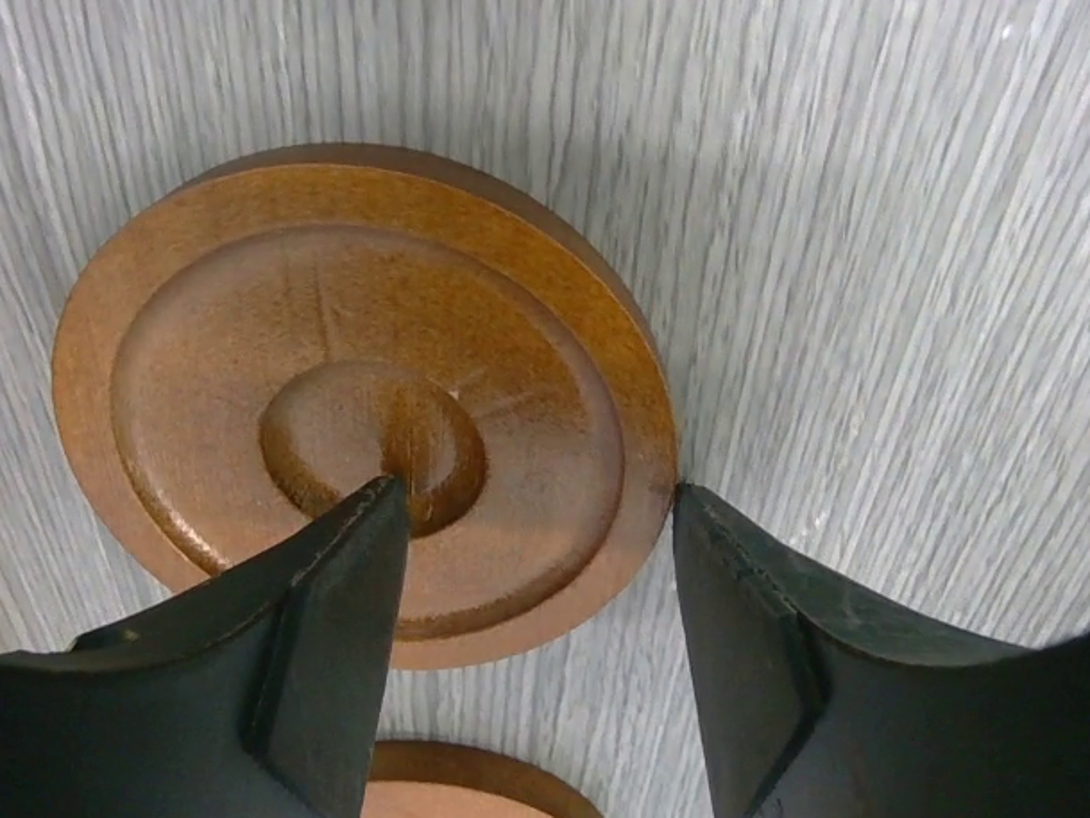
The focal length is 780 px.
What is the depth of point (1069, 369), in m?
0.137
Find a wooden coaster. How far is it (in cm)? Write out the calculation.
Position in the image: (348, 321)
Edge pixels: (72, 290), (668, 500)
Size in pixels = sqrt((668 - 72)^2 + (500 - 290)^2) = 632 px
True size: about 10.4 cm
Depth = focal length * true size / size in pixels = 780 * 10.4 / 632 = 12.8 cm
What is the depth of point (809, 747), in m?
0.071
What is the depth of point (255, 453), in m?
0.138
